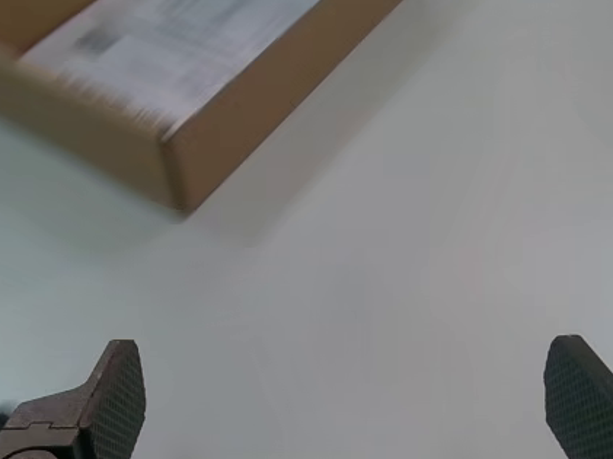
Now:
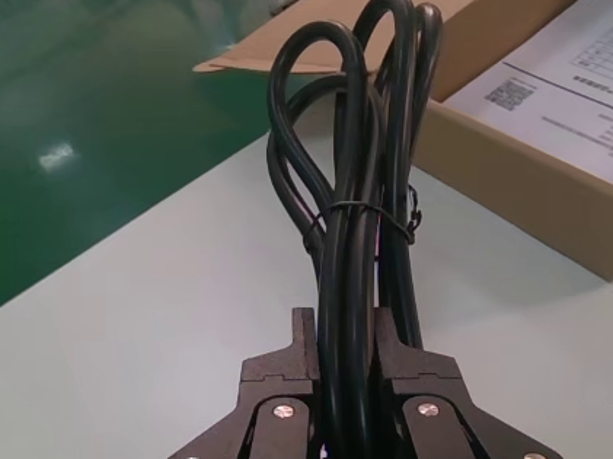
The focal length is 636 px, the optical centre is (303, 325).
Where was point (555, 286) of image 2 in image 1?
[130, 228]
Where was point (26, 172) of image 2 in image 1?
out of view
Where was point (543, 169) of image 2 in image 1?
[85, 106]
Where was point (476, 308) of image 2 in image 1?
[53, 260]
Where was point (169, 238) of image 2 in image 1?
out of view
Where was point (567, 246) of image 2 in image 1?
[138, 187]
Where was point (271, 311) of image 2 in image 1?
out of view
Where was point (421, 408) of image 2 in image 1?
on the gripper
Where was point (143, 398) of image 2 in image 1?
out of view
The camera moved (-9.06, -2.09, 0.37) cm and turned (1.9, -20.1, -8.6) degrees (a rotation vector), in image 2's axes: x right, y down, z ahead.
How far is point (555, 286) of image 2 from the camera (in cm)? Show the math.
In image 1: (130, 228)
Lens distortion: small
Corrected for the turn = (130, 228) rotated by (-1.9, 20.1, 8.6) degrees = (371, 245)
Shift in x = 371 - 555 = -184 px
Pixels from centre = 371 - 303 = 68 px
Depth = (focal length * move right - pixels from centre * move ahead) / shift = (636 * (-9.06) - 68 * 0.37) / (-184) = (-5762.16 - 25.16) / (-184) = -5787.32 / (-184) = 31.5 cm
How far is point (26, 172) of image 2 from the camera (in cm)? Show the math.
In image 1: out of view, so can't triangulate
Depth: about 52.7 cm
